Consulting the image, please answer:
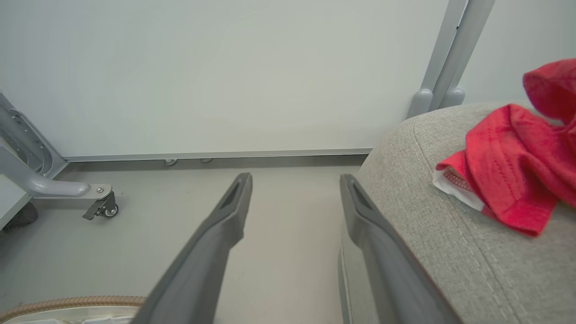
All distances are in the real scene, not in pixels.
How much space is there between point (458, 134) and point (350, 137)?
366 millimetres

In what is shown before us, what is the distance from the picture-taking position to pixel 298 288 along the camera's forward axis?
1.318 ft

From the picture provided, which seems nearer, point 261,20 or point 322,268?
point 261,20

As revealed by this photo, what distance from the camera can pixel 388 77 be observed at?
442mm

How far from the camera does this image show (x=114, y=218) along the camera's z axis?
54.0cm

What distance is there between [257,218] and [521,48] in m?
0.63

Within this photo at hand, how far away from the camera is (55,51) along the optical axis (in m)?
0.41

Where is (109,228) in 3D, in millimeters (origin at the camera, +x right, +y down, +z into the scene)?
(-431, 163, 518)

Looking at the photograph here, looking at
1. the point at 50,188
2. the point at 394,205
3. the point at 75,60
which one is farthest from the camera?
the point at 50,188

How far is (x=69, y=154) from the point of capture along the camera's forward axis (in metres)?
0.60

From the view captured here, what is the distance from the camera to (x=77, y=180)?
64.5cm

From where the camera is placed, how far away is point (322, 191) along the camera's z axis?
56.5 centimetres

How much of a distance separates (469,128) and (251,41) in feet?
1.20

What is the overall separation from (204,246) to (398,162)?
0.19m

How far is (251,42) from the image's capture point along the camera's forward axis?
40.2cm

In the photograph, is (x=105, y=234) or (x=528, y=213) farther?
(x=105, y=234)

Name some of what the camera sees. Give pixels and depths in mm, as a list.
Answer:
- wheeled frame leg (96,203): 510 mm
- seat (450,252): 131 mm
- grey post (450,54): 412 mm

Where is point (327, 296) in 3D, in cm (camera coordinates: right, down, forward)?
(7.0, 24.2, 38.9)
